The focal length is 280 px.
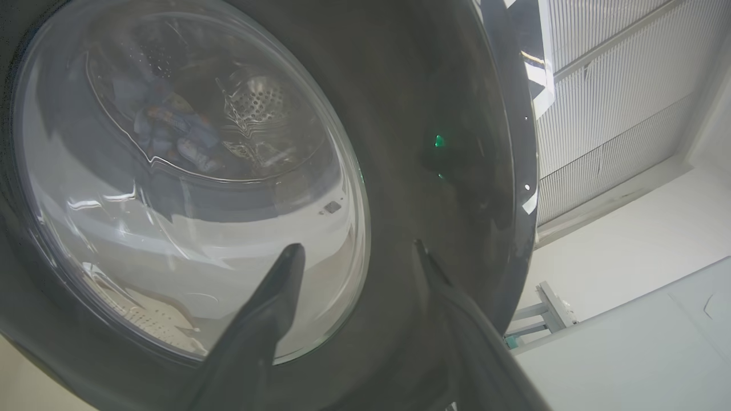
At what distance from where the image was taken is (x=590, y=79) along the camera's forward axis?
456 mm

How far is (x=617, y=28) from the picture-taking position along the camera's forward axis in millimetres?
396

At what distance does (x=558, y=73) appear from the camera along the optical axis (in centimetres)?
44.4

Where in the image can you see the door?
(411, 113)

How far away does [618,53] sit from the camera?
0.426 m
